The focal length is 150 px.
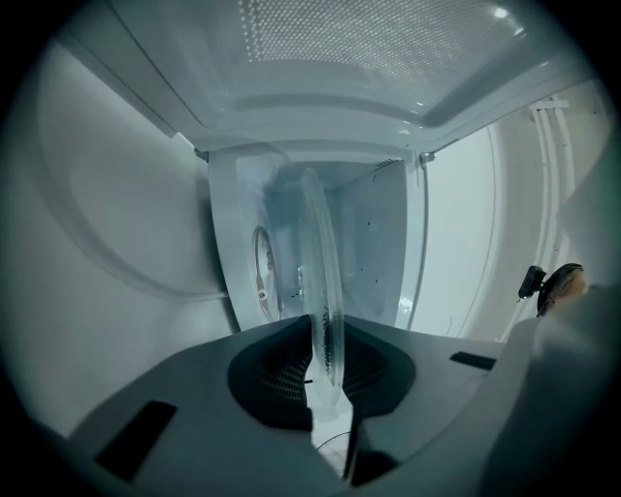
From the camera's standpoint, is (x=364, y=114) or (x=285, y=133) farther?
(x=285, y=133)

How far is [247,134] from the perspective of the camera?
9.9cm

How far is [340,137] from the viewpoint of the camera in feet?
0.38

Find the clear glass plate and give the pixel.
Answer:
(320,282)

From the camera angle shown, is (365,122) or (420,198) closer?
(365,122)

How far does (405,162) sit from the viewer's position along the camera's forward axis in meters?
0.13

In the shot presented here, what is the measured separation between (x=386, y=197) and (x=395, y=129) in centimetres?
8.9

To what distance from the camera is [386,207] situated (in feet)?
0.58

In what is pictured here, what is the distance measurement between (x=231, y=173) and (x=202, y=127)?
49 mm

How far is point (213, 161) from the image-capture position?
0.370 ft

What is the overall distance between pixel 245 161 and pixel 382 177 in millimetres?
165

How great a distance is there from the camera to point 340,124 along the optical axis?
0.10 meters

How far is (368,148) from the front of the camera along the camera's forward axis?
0.13 m

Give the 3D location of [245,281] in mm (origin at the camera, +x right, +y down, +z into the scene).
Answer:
(-72, 37, 148)

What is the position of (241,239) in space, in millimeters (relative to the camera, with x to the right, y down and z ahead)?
(-70, -7, 138)

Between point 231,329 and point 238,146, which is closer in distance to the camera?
point 238,146

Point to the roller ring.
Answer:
[263,275]

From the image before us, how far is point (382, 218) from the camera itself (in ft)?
0.62

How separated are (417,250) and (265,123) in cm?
20.1
